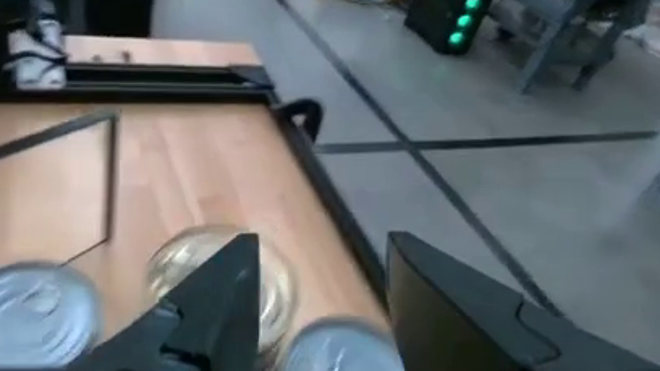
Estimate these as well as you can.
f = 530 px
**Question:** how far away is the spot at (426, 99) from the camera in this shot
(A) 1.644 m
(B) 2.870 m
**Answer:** (B) 2.870 m

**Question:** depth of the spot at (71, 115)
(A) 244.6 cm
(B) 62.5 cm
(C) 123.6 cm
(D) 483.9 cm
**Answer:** (B) 62.5 cm

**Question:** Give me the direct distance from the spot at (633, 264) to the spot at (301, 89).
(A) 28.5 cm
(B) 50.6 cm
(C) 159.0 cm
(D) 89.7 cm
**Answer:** (C) 159.0 cm

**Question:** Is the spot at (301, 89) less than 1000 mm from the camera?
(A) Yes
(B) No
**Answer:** (B) No

